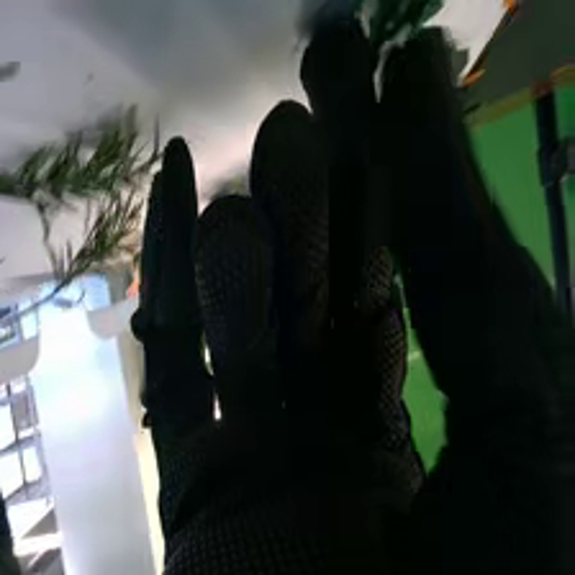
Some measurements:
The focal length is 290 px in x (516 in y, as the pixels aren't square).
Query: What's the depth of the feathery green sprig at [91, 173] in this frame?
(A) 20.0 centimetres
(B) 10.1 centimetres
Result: (B) 10.1 centimetres
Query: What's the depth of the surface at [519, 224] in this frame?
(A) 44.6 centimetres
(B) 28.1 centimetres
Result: (A) 44.6 centimetres
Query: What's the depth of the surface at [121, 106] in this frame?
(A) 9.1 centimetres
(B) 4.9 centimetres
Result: (A) 9.1 centimetres
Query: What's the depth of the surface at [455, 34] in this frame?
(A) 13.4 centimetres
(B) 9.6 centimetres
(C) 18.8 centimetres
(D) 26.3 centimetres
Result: (A) 13.4 centimetres
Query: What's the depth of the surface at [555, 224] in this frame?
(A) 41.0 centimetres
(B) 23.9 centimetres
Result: (A) 41.0 centimetres
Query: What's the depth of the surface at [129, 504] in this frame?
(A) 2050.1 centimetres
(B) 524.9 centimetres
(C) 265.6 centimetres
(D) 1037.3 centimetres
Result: (C) 265.6 centimetres
